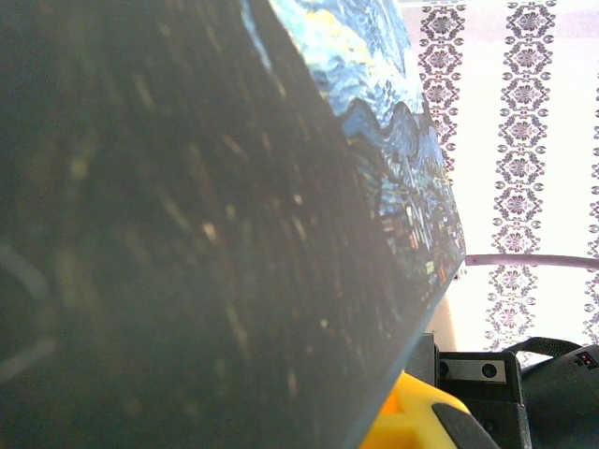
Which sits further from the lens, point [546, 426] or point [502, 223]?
Point [502, 223].

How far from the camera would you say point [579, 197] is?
0.560 m.

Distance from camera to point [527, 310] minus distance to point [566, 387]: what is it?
0.375 m.

